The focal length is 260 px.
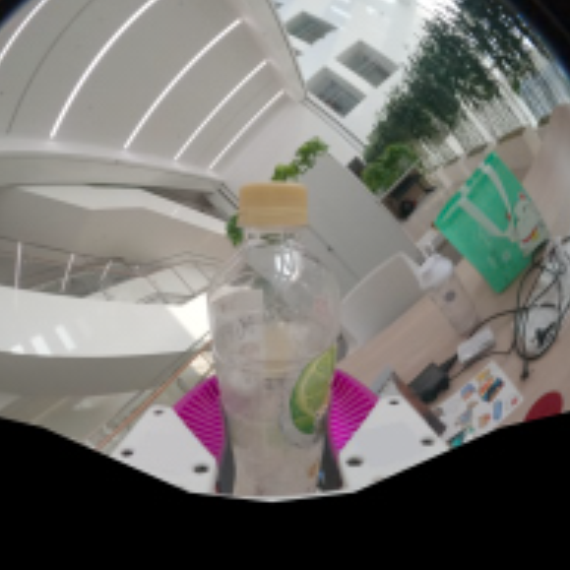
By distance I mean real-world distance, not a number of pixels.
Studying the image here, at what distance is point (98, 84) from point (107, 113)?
866 millimetres

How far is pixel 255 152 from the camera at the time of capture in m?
7.35

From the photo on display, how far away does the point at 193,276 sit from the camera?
5540 millimetres

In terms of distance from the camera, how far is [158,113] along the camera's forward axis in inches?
180.86

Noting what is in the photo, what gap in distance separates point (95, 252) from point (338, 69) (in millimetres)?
7901

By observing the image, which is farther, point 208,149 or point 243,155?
point 243,155

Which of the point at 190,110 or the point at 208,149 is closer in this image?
the point at 190,110

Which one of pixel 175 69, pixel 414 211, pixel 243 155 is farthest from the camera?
pixel 243 155

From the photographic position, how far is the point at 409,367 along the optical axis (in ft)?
1.95

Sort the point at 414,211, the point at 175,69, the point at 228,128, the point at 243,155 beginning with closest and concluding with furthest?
the point at 414,211
the point at 175,69
the point at 228,128
the point at 243,155

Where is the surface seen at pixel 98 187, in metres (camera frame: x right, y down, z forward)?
(-4.287, -2.186, 4.492)

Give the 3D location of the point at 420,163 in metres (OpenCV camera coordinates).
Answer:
(1.656, -1.411, 2.536)

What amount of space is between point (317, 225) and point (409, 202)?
1.16 meters

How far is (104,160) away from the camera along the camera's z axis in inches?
167.52

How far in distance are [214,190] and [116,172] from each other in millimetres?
3725

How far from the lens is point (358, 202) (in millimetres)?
2667

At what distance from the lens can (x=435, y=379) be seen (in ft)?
1.46

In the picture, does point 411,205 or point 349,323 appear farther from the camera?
point 411,205

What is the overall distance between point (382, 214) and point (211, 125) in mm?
5933

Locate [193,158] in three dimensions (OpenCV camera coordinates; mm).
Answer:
(-2715, -3769, 6710)

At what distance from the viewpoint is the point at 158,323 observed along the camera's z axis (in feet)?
12.51

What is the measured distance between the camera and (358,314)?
99.7 centimetres

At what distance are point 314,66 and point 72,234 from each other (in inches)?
300.61
